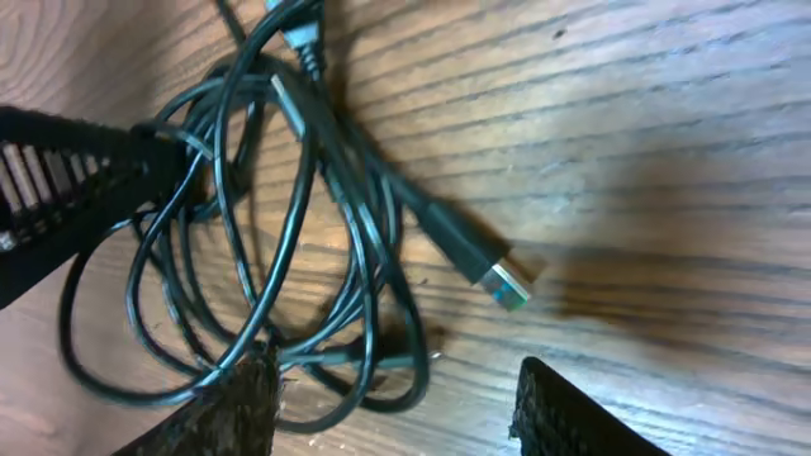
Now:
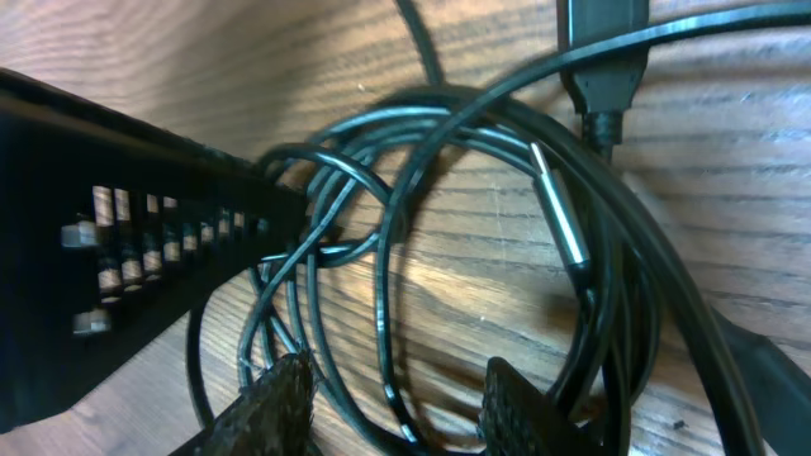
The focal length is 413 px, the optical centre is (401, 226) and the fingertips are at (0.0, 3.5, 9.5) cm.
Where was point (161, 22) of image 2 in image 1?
[50, 61]
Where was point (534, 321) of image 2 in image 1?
[332, 233]
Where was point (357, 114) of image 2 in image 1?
[187, 92]
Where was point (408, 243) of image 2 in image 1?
[249, 199]
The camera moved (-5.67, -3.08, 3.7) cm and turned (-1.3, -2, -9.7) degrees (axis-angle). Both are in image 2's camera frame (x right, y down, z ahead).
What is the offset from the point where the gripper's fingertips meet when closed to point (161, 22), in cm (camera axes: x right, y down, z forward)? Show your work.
In image 1: (50, 61)
Lens distortion: small
Corrected for the turn = (50, 61) rotated by (1.3, 2, 9.7) degrees = (103, 0)
Shift in x = 103 - 161 = -58 px
Pixels from centre = 103 - 401 = -298 px
Depth = (focal length * move right - pixels from centre * move ahead) / shift = (413 * (-5.67) - (-298) * 3.7) / (-58) = (-2341.71 - (-1102.6)) / (-58) = -1239.11 / (-58) = 21.4 cm
Right of the camera ≈ -12.6 cm
Down from the camera ≈ -10.7 cm
Offset = (right, down, depth) - fingertips = (-12.6, -10.7, 21.4) - (0.0, 3.5, 9.5) = (-12.6, -14.2, 11.9) cm
Between the fingers? no
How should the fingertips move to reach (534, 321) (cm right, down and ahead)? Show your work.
In image 1: (332, 233)
Lens distortion: small
Corrected for the turn = (332, 233) rotated by (1.3, 2, 9.7) degrees = (347, 213)
Shift in x = 347 - 534 = -187 px
Pixels from centre = 347 - 401 = -54 px
Depth = (focal length * move right - pixels from centre * move ahead) / shift = (413 * (-5.67) - (-54) * 3.7) / (-187) = (-2341.71 - (-199.8)) / (-187) = -2141.91 / (-187) = 11.5 cm
Right of the camera = (x - centre x) * depth / focal length = (534 - 401) * 11.5 / 413 = 3.7 cm
Down from the camera = (y - centre y) * depth / focal length = (321 - 226) * 11.5 / 413 = 2.6 cm
Offset = (right, down, depth) - fingertips = (3.7, 2.6, 11.5) - (0.0, 3.5, 9.5) = (3.7, -0.9, 2.0) cm
Between the fingers? no
